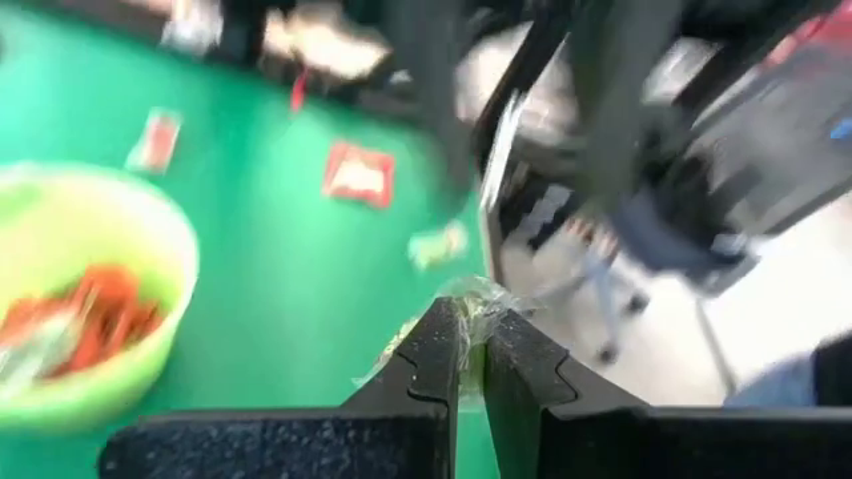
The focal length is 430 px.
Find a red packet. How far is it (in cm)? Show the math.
Pixel: (360, 172)
Endpoints: (328, 167), (391, 182)
Apparent size = √((391 - 328)² + (182 - 167)²) = 65 px
Physical size ≈ 8.2 cm
Depth = focal length · physical size / apparent size = 430 · 8.2 / 65 = 54.2 cm
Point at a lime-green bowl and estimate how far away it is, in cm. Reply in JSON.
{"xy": [87, 217], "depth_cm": 29.4}
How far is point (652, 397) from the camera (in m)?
1.653
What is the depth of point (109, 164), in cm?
41.8
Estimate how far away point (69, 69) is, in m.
0.465
